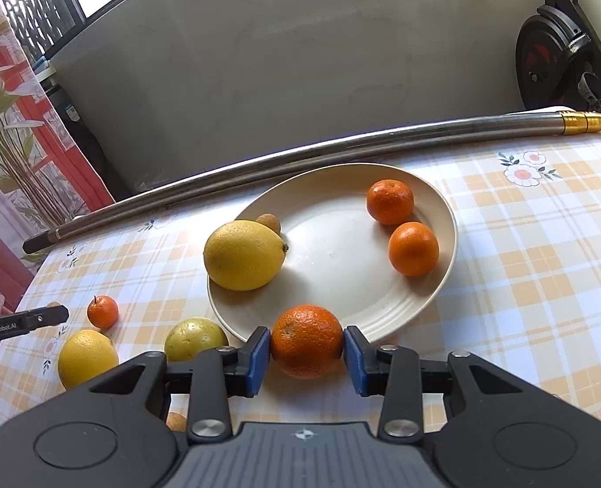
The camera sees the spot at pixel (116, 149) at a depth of 1471 millimetres.
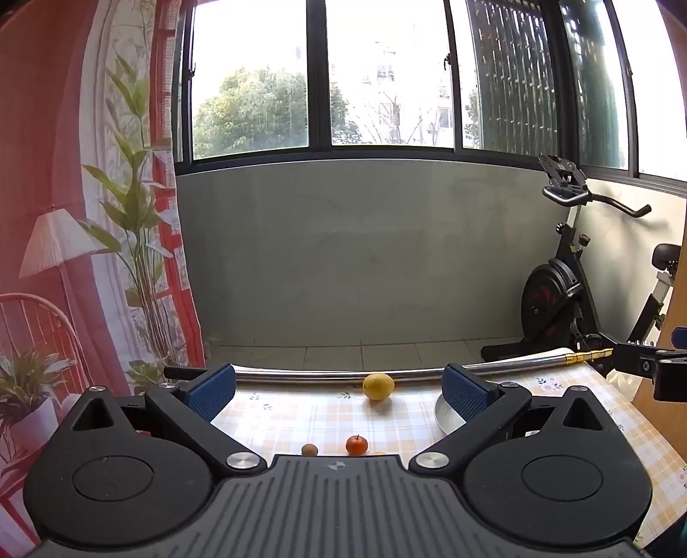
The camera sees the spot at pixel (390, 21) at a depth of 1274 millimetres.
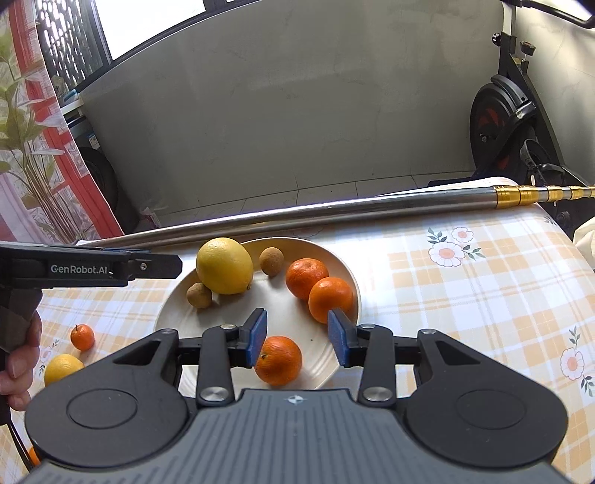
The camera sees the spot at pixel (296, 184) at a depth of 1412 millimetres.
